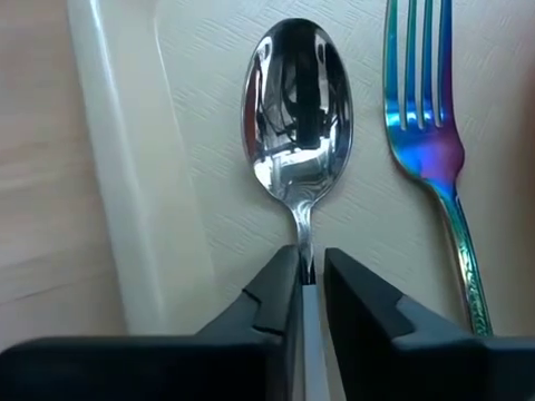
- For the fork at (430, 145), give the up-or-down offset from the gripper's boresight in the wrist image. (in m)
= 0.032 up
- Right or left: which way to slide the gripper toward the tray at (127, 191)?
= left
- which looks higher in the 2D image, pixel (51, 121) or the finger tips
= pixel (51, 121)
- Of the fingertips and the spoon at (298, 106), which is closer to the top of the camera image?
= the spoon at (298, 106)
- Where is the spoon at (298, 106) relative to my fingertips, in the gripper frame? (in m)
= 0.006 left, 0.045 up and 0.021 forward
